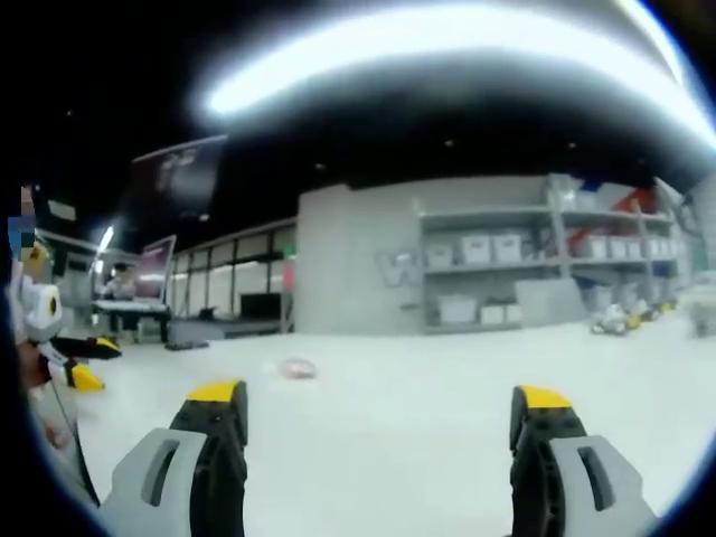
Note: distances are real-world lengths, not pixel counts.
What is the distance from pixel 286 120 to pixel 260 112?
332mm

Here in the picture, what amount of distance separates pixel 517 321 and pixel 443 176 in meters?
2.159

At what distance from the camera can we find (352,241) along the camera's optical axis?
3.224 m

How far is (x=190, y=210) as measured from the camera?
0.616m

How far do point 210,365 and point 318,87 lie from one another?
7.929ft

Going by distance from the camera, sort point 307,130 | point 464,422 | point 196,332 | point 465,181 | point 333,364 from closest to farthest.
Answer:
1. point 464,422
2. point 333,364
3. point 196,332
4. point 307,130
5. point 465,181

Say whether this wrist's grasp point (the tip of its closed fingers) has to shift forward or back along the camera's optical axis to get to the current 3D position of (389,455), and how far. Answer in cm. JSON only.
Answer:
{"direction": "forward", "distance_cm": 4.0}

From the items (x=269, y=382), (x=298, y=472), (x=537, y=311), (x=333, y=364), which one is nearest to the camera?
(x=298, y=472)

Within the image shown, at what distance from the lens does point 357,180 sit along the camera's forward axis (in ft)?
10.603

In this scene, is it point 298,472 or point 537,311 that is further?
point 537,311

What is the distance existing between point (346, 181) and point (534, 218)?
2.584 meters

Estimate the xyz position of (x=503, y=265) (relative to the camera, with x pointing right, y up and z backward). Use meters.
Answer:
(1.263, 0.112, -2.045)

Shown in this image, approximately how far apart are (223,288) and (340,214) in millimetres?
2926

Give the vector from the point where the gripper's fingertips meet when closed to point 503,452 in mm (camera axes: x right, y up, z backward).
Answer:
(102, -96, -12)

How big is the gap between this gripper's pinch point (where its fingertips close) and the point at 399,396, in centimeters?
24.1

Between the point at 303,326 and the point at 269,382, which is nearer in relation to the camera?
the point at 269,382

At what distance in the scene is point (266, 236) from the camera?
411.0 cm

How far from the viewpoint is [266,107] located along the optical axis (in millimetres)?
1853

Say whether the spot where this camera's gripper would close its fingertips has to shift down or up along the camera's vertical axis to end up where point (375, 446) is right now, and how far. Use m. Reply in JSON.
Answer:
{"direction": "down", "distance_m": 0.106}

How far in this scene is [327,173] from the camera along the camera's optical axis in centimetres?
308.7

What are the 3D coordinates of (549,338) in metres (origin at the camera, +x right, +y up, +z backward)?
(0.614, -0.212, -0.639)

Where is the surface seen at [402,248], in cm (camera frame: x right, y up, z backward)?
(38.4, 37.1, -307.5)

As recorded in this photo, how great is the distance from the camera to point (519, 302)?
1.086 meters

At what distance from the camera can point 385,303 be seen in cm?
298.1

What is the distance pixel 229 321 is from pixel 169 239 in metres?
1.990

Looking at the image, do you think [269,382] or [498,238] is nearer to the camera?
[269,382]

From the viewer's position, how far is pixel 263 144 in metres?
2.411
